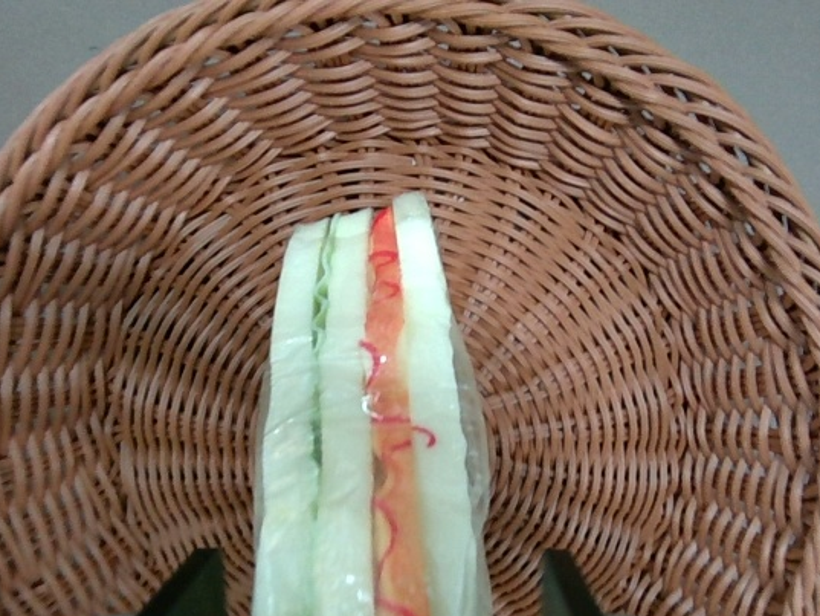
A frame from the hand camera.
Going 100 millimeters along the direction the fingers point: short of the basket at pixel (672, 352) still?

no

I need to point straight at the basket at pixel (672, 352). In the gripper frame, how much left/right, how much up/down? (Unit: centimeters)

right 10.2 centimeters, then up 5.1 centimeters

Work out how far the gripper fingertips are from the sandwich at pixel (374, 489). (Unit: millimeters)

44 millimeters

